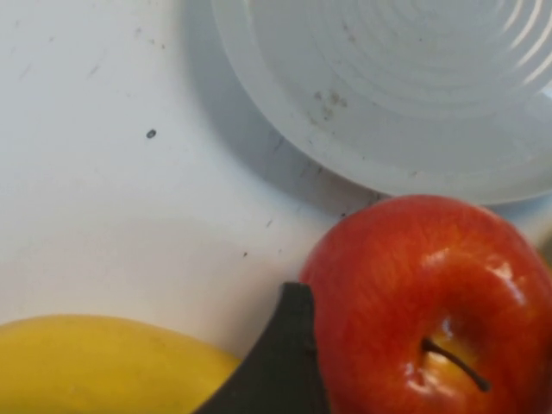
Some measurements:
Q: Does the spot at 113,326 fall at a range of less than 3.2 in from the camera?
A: no
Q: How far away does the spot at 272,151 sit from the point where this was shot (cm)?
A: about 22.3 cm
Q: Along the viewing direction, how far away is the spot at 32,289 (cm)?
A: about 22.7 cm
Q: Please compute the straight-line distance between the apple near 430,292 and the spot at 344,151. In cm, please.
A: about 9.3 cm
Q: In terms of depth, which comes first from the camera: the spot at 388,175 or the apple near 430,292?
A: the apple near 430,292
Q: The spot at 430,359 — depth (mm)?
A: about 140 mm
